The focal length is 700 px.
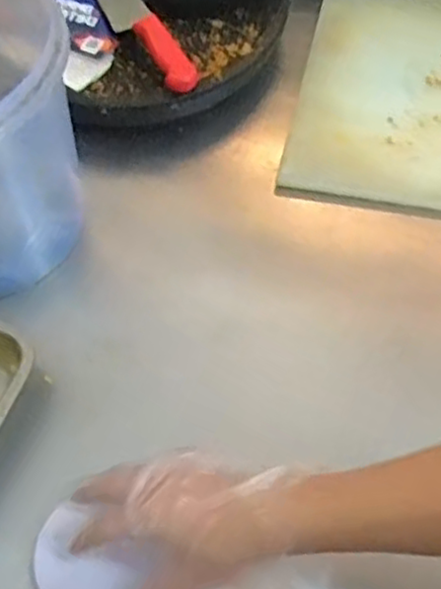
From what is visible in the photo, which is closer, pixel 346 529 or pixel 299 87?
pixel 346 529

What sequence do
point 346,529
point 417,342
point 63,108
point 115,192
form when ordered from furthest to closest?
point 115,192
point 417,342
point 63,108
point 346,529

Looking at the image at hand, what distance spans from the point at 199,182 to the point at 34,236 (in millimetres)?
205

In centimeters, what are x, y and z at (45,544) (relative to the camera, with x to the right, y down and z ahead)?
(-13.6, 19.4, 53.8)

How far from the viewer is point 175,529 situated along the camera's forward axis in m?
0.452

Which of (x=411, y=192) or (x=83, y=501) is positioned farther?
(x=411, y=192)

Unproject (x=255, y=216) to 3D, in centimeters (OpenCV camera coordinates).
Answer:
(3.7, -8.4, 76.7)

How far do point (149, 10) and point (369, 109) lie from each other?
280 mm

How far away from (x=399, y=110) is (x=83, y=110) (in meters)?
0.355

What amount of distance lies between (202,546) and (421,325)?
349mm

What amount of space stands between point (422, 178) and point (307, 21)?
28.6 centimetres

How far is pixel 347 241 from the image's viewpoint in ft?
2.433

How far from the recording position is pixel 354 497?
1.344ft

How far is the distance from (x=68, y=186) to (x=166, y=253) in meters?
0.135

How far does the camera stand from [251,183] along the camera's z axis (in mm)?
782

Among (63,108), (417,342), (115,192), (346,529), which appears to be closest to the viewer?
(346,529)

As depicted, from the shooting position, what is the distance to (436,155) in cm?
77.5

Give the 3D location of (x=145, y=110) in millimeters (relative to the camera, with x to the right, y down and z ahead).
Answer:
(-83, -203, 777)

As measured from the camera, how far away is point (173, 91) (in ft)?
2.557

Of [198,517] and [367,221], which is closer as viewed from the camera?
[198,517]

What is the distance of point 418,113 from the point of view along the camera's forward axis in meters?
0.804

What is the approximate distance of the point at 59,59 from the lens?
588 millimetres

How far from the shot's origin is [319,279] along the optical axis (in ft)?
2.424
